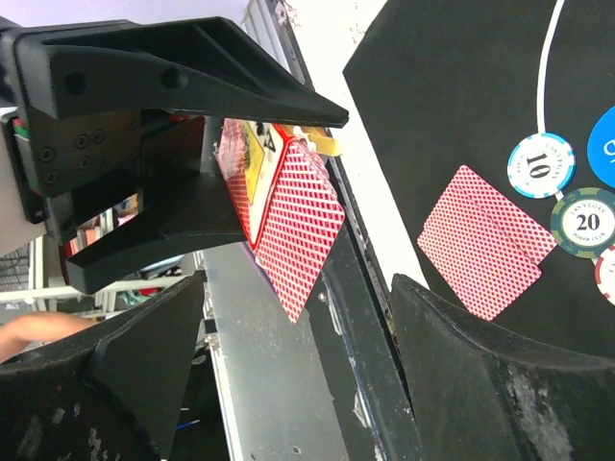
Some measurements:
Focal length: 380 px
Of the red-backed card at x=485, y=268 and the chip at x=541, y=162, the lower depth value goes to the chip.
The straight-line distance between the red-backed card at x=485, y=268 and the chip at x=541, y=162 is 3.2 inches.
